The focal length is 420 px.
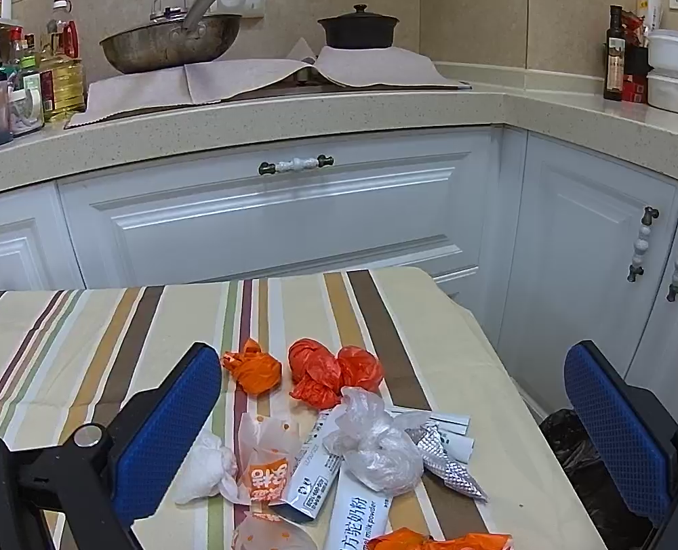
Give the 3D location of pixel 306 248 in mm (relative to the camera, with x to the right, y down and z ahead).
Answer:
(-56, -44, 721)

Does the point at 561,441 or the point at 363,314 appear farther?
the point at 561,441

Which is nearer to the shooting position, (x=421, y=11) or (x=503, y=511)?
(x=503, y=511)

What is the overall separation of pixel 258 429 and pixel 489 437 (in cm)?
18.2

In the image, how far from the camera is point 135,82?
0.649 meters

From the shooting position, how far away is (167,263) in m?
0.651

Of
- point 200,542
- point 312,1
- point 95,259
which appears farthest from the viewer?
point 312,1

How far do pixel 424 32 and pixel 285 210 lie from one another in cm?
83.0

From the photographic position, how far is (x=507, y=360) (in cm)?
91.7

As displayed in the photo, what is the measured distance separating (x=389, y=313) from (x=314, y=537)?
0.281 meters

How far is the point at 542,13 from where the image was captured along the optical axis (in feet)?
2.329

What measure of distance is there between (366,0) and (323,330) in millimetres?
1046

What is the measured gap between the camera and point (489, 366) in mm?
386

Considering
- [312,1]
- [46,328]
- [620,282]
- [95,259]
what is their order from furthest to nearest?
[312,1]
[95,259]
[620,282]
[46,328]

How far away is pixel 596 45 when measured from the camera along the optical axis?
78.6 centimetres

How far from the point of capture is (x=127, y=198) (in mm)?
583

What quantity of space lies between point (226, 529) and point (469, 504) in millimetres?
173

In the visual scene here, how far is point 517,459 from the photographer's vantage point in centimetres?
28.6

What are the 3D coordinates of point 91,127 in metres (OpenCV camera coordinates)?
(-0.375, -0.203, 0.515)

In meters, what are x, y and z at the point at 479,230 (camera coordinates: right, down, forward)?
(0.294, -0.091, 0.840)

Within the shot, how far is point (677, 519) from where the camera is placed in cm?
4.2

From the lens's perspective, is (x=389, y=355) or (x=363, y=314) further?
(x=363, y=314)

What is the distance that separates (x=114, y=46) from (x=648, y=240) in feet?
3.266
